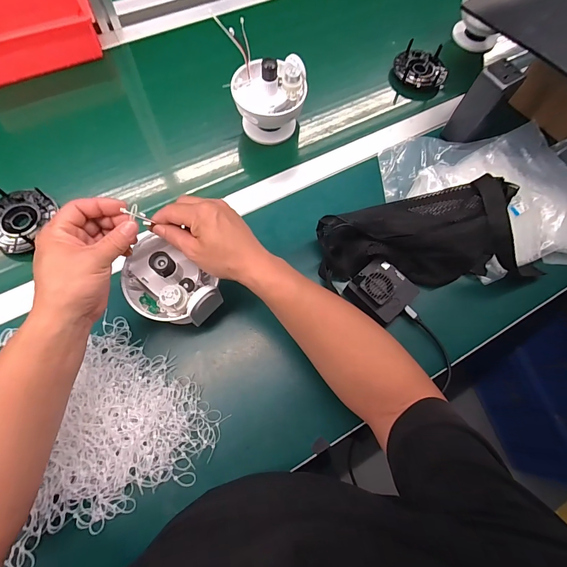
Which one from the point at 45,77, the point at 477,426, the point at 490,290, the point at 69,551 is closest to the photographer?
the point at 69,551

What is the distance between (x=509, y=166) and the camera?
0.532 m

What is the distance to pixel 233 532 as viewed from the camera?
12.89 inches

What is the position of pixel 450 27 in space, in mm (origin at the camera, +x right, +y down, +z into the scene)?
(342, -524, 677)

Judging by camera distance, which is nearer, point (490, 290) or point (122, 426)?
point (122, 426)

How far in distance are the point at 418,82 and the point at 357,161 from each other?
21.4cm

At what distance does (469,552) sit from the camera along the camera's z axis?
20.5 cm

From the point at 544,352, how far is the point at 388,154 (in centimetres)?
65.3

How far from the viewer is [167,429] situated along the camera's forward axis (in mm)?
400

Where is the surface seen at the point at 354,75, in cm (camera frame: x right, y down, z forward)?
(14.1, -41.3, 65.6)

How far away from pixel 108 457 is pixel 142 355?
12.0 centimetres

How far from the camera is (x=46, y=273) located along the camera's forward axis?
0.304 metres

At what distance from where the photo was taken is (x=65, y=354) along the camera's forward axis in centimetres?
31.7

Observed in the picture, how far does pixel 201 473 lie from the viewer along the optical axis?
1.306 ft

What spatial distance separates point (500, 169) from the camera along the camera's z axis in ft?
1.715

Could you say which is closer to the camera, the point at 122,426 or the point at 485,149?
the point at 122,426

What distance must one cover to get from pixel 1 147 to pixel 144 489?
711 millimetres

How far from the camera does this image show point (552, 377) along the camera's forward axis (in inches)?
32.38

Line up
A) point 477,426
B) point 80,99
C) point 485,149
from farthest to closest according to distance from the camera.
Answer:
point 477,426 > point 80,99 > point 485,149

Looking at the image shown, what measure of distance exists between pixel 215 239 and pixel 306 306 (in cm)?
11.8

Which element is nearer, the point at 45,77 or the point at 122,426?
the point at 122,426

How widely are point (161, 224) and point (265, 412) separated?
0.876 feet

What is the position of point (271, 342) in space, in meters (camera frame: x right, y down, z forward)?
(-0.017, 0.083, 0.468)
